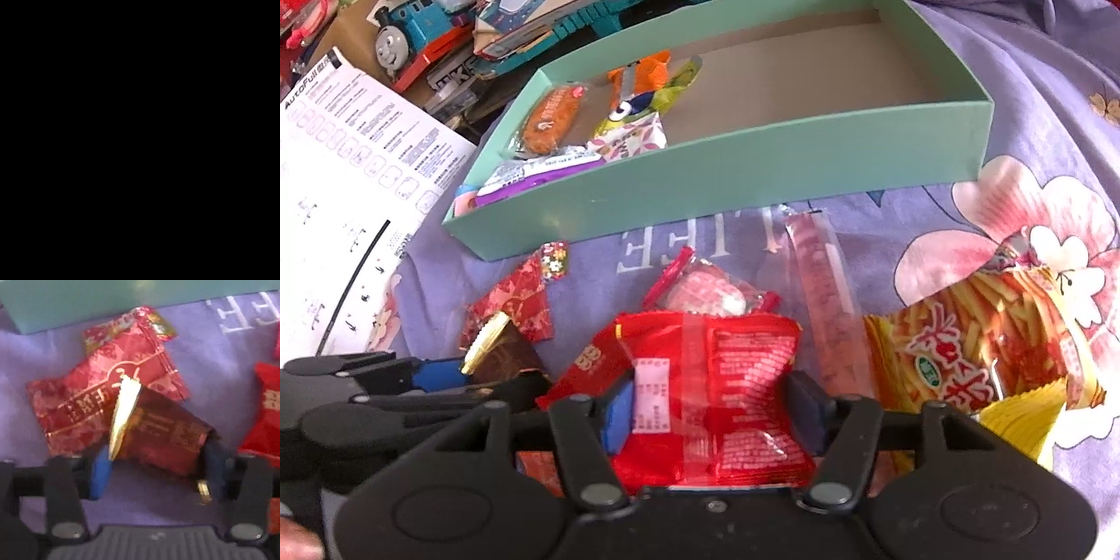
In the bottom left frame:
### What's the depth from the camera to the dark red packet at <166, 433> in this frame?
I'd estimate 15.1 centimetres.

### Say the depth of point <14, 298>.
It's about 17.6 centimetres away.

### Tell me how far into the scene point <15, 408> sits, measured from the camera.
It's roughly 19.1 centimetres from the lens.

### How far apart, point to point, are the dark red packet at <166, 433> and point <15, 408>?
About 10.5 centimetres, straight-line.

